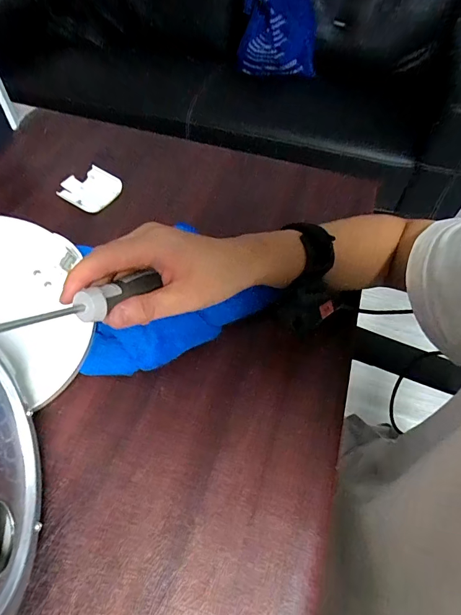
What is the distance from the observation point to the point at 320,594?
0.29 m

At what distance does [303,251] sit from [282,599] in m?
0.27

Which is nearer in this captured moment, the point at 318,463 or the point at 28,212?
the point at 318,463

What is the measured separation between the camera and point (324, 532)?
0.31 meters

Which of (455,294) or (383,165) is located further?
(383,165)

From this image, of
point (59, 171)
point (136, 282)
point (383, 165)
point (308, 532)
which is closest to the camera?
point (136, 282)

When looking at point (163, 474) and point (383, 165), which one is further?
point (383, 165)

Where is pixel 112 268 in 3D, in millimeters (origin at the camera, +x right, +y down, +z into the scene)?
(-76, -25, 248)

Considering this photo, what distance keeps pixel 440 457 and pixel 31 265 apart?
39.8cm

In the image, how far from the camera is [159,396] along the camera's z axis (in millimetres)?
374

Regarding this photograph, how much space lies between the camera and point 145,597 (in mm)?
282

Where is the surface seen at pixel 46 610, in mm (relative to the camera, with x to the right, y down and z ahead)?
(-132, 218, 275)

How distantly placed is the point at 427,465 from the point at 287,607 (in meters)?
0.15

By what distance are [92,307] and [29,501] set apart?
162mm

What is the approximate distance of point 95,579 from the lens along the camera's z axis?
28.7 centimetres

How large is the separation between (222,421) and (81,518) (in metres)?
0.14

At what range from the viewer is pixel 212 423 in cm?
36.2

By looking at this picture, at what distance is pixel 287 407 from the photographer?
37.4cm

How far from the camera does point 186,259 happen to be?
0.26 metres

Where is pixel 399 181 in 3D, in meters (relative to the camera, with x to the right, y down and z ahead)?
(0.629, -0.468, 1.429)

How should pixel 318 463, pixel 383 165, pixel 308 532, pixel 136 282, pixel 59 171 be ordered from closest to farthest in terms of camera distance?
pixel 136 282, pixel 308 532, pixel 318 463, pixel 59 171, pixel 383 165

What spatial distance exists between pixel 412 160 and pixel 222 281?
139.7 cm

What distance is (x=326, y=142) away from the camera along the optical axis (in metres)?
1.34
